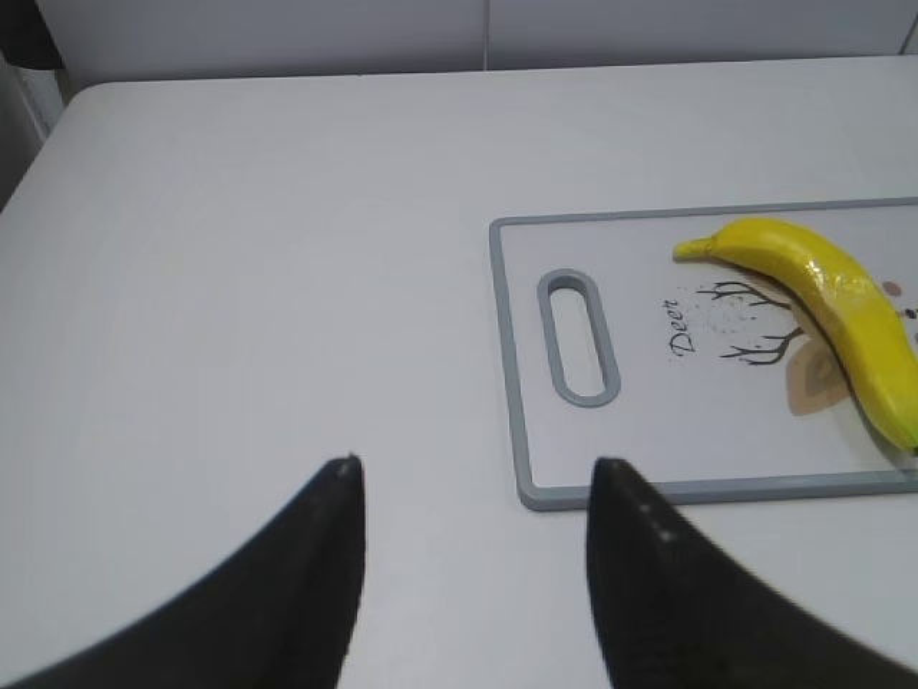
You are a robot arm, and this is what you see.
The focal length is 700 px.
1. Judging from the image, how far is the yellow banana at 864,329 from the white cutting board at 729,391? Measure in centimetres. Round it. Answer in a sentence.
They're about 8 centimetres apart.
